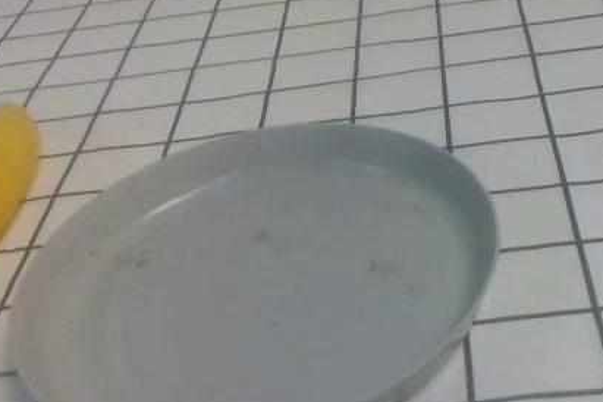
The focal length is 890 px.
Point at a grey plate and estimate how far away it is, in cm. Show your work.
Pixel: (251, 288)
Edge pixels: (8, 345), (498, 243)
Apparent size = √((498 − 8)² + (345 − 243)²) = 501 px
Real size ≈ 18.8 cm
Distance = focal length × real size / apparent size = 890 × 18.8 / 501 = 33.4 cm
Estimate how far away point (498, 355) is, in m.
0.317
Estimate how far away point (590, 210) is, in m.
0.373
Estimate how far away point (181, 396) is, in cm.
32.2
